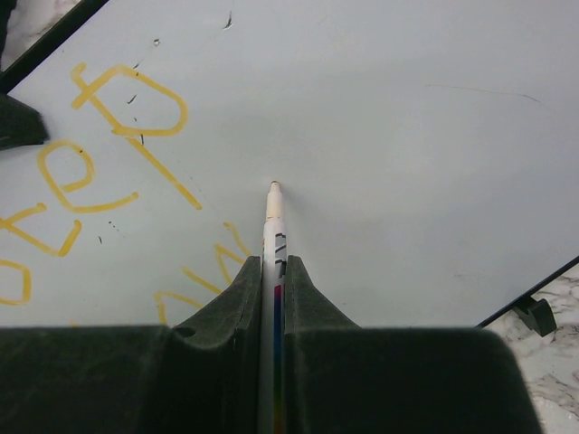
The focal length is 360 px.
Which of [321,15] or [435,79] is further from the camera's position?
[435,79]

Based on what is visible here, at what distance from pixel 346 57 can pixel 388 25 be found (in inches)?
0.98

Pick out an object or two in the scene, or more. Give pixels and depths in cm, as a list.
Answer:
- whiteboard (407, 136): 18.8 cm
- white marker (273, 237): 15.0 cm

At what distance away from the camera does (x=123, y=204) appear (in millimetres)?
171

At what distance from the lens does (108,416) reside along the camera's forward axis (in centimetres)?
3.1

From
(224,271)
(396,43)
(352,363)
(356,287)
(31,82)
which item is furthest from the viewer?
(356,287)

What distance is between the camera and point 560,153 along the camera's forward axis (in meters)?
0.212

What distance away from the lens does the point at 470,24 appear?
0.574 feet

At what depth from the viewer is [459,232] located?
0.725 ft

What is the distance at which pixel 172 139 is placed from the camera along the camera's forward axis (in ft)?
0.540

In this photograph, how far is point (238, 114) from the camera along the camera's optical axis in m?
0.167

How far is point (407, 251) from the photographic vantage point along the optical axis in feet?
0.718

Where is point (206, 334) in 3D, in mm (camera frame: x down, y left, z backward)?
(24, 18, -73)

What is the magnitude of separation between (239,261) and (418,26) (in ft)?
0.492

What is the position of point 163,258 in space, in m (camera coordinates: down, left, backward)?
(0.021, 0.068, -0.187)

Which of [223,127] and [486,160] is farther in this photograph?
[486,160]

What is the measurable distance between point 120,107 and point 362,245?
14.5cm

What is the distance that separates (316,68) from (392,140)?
0.055 metres
